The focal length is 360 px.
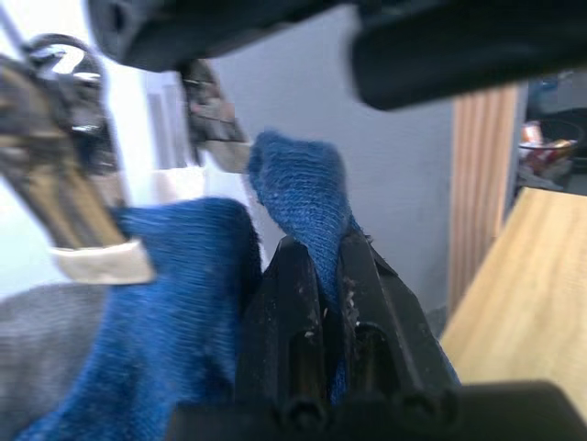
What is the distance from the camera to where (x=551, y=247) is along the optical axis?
0.30m

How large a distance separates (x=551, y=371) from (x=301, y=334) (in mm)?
233

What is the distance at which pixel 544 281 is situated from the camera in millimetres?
273

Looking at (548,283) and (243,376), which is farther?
(548,283)

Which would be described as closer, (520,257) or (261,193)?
(261,193)

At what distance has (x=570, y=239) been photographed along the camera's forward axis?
304mm

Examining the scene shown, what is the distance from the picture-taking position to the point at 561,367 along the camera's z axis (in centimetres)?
21.9

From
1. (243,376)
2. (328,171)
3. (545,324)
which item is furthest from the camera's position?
(545,324)

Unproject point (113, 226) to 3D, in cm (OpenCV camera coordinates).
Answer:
(-4.0, 0.2, 7.8)

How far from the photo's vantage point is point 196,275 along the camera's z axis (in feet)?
0.26

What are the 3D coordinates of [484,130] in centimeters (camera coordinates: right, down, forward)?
(15.4, -7.1, 29.1)

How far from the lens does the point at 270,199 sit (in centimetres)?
8.6

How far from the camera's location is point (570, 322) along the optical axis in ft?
0.79

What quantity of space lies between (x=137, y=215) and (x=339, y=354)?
0.172ft

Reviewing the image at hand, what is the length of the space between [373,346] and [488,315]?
23.9 centimetres

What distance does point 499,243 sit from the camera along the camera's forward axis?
1.033 feet

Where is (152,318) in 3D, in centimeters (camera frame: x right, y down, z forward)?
(-3.1, 2.2, 7.6)

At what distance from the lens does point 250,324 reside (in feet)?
0.22

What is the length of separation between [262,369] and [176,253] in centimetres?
3.3

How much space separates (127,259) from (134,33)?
4.4 cm

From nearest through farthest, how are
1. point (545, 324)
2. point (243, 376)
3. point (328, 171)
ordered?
point (243, 376) → point (328, 171) → point (545, 324)

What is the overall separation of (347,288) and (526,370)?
220 millimetres

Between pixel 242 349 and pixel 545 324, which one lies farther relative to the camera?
pixel 545 324
